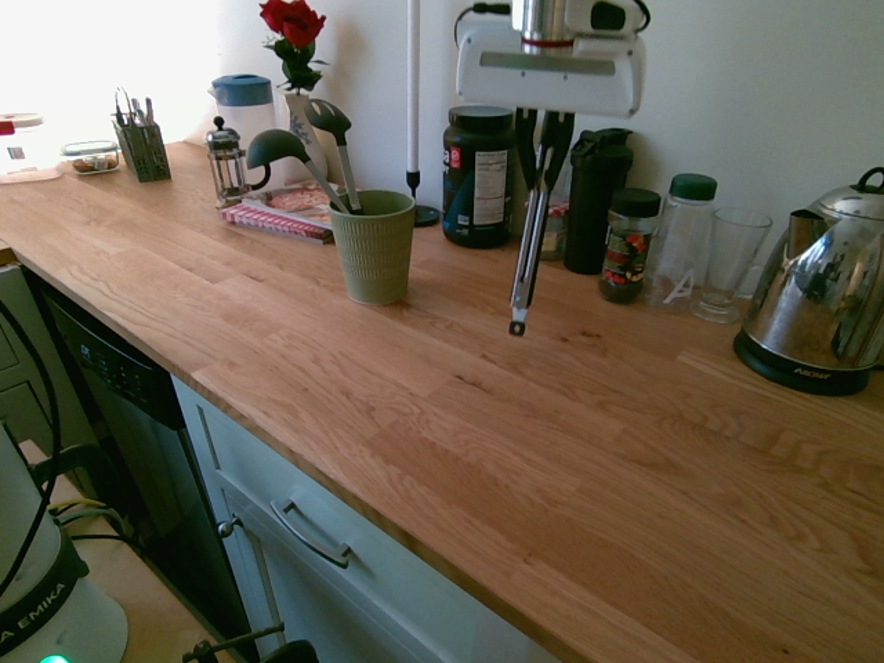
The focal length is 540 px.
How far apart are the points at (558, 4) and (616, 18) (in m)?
0.054
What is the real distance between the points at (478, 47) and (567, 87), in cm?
10.3
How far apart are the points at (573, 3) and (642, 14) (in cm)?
6.6
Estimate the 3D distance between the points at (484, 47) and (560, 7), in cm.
9.5
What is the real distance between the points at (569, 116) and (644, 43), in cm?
9.5
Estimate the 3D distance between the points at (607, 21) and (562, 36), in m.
0.044
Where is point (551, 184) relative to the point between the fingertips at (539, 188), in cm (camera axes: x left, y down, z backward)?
-1.1, 0.1, 2.1
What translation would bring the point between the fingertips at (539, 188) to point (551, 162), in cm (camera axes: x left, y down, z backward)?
-0.8, -2.0, 3.6
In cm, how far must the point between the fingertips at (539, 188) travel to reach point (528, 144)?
5.8
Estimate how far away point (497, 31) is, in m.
0.556
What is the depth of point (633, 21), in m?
0.490
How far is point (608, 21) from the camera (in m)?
0.497
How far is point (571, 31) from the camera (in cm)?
50.8
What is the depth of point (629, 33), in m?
0.497
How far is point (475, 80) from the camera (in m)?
0.591
